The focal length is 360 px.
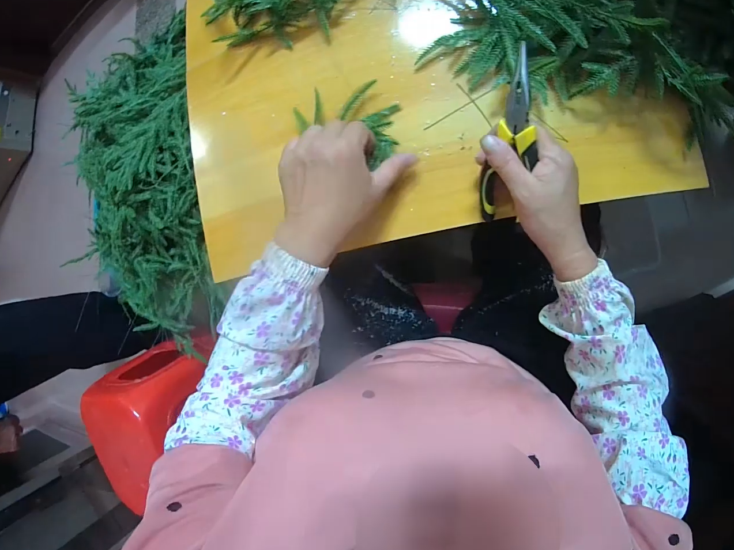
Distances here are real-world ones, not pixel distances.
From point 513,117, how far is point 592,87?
4.41 inches

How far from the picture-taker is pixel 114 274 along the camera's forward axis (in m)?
0.58

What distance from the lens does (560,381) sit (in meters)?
0.33

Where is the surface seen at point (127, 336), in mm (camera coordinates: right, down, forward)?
(-548, 132, 671)

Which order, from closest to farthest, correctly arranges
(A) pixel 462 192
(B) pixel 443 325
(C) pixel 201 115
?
1. (A) pixel 462 192
2. (C) pixel 201 115
3. (B) pixel 443 325

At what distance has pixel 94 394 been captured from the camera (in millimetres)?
537

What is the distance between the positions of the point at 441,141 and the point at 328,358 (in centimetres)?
26.6

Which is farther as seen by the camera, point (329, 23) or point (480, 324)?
point (480, 324)

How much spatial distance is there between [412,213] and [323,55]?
0.20 metres

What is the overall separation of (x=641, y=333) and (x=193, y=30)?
2.076 feet

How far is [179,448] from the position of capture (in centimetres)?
22.2

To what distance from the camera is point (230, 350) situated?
11.24 inches

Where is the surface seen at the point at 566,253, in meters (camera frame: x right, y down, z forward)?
(0.154, -0.019, 0.245)

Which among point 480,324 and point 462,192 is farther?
point 480,324

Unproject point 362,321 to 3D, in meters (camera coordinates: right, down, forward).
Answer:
(-0.005, 0.055, 0.424)

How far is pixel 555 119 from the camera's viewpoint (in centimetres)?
29.1

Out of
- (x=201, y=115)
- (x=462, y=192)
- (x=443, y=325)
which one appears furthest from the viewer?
(x=443, y=325)

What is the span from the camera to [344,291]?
41.9 centimetres

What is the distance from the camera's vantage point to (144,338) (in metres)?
0.69

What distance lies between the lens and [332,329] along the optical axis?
406mm

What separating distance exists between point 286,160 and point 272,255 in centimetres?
8.1

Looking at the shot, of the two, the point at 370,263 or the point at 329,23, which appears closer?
the point at 329,23

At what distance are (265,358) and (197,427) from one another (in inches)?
3.34
